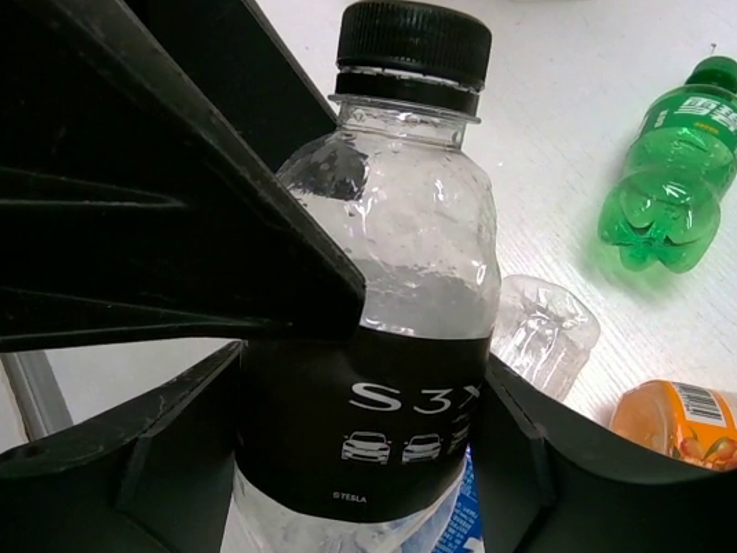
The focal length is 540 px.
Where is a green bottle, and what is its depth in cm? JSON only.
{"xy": [660, 217], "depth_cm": 29.3}
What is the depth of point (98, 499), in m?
0.05
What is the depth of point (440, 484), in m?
0.13
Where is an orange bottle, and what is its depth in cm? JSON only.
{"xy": [706, 428], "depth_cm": 24.7}
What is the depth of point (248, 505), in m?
0.11
